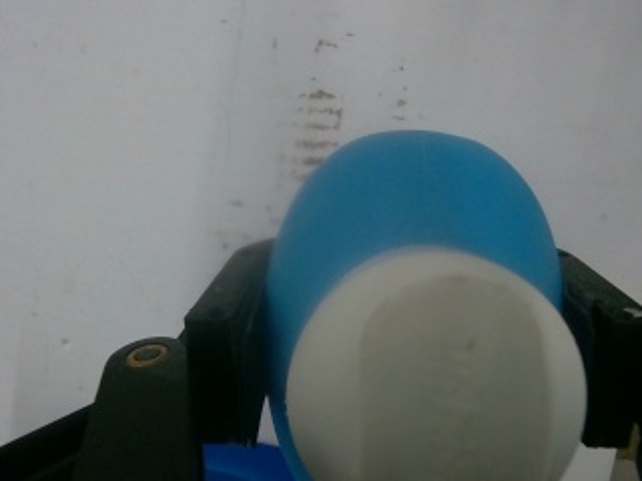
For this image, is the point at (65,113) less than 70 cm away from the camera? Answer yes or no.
Yes
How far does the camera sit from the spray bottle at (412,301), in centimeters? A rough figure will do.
Around 6 cm
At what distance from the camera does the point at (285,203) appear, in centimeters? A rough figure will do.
Around 31 cm
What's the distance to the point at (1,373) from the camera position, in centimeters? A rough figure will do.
Around 36 cm
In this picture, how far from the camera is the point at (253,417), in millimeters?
Around 81 mm
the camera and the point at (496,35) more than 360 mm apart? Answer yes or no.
No
